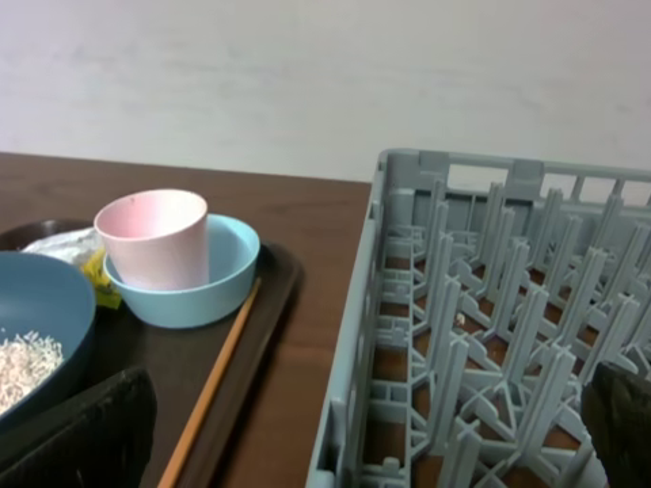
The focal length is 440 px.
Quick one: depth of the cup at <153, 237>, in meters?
Approximately 0.305 meters.
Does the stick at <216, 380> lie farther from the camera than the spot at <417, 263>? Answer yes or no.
no
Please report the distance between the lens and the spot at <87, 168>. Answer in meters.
About 0.640 meters.
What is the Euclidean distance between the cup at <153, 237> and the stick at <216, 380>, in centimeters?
They're about 10.5 centimeters apart.
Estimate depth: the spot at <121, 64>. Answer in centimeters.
Estimated at 59.8 centimeters.
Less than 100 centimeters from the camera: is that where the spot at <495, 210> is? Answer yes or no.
yes
